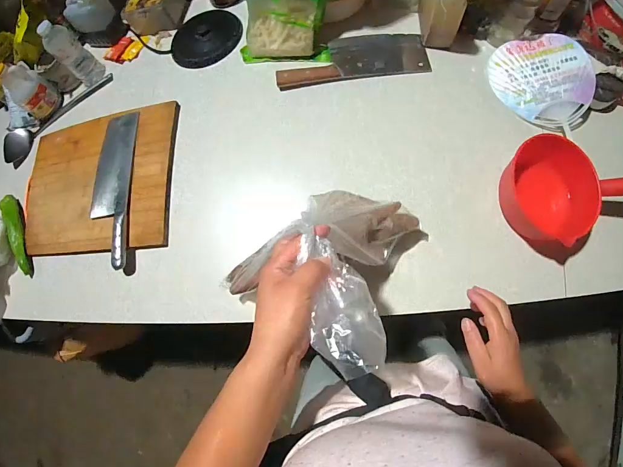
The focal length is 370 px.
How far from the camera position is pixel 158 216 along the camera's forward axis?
62.0cm

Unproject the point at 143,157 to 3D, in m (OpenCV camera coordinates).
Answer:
(-0.316, -0.145, 0.639)

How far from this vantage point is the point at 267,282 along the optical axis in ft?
1.077

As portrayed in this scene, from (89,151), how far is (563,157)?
0.887 meters

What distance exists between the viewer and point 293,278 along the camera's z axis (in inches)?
12.69

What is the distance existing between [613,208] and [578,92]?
0.785 ft

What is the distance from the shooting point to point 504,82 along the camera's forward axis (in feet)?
1.984

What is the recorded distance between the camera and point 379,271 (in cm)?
58.9

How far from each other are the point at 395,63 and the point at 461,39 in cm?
15.5

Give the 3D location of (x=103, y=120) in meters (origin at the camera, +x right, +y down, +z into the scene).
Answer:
(-0.446, -0.242, 0.677)

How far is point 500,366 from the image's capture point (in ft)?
1.238

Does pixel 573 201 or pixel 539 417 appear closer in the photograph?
pixel 539 417

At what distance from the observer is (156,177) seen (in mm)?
627

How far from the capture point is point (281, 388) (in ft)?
1.016

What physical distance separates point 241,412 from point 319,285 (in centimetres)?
13.2

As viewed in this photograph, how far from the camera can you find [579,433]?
1.088 metres

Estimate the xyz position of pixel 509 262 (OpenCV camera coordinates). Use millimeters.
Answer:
(330, 46, 563)

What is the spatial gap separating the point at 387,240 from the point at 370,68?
1.116ft

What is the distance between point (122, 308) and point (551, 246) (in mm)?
788
